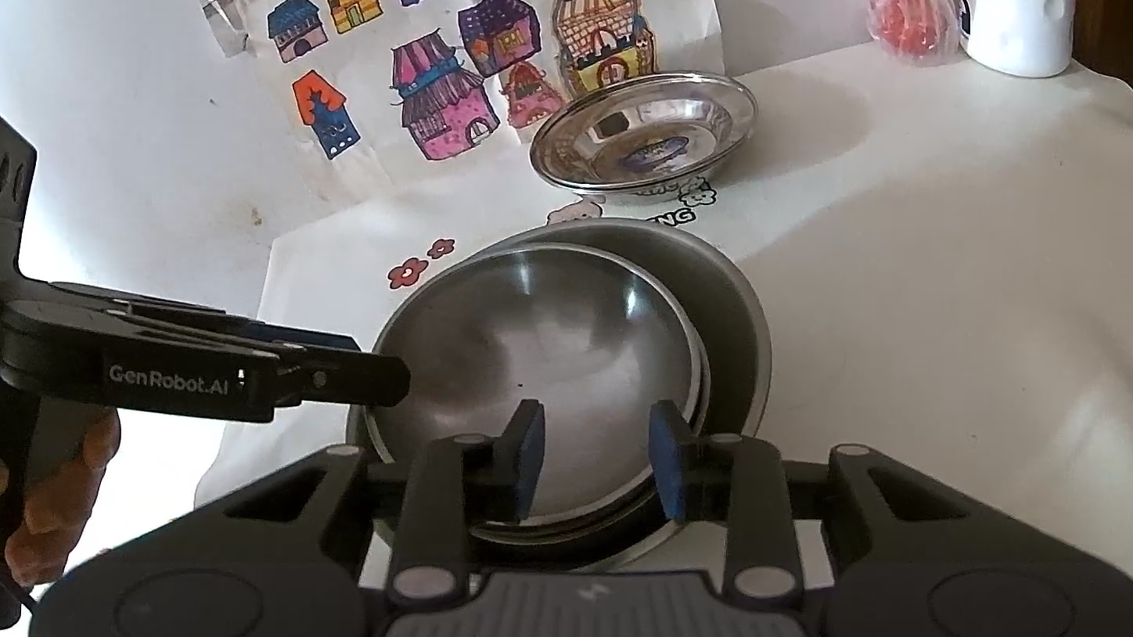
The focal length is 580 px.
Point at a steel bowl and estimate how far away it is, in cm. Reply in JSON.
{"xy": [647, 138], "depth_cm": 43.4}
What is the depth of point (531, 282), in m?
0.228
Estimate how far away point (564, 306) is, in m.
0.225
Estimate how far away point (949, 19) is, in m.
0.394
